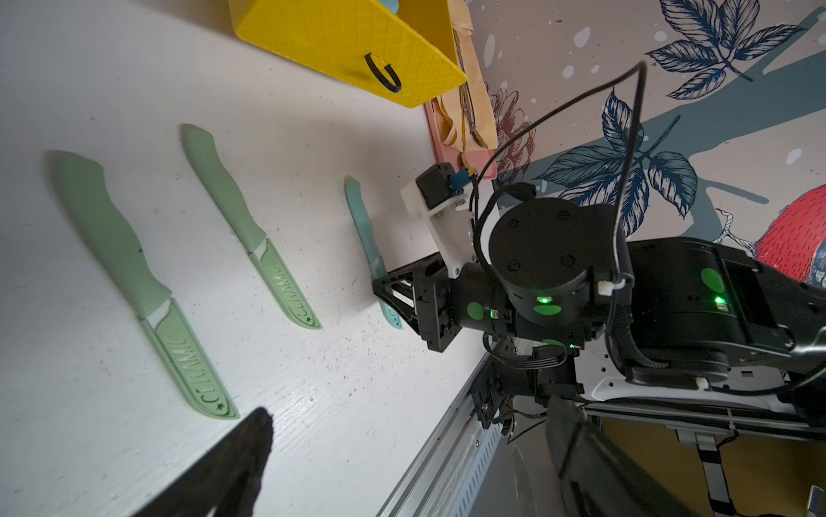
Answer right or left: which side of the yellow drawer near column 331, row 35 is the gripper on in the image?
right
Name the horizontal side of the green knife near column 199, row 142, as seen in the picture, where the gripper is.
right
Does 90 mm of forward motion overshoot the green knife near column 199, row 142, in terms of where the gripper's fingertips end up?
No.
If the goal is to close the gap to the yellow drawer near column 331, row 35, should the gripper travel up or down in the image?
up
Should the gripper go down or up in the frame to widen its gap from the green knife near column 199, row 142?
down
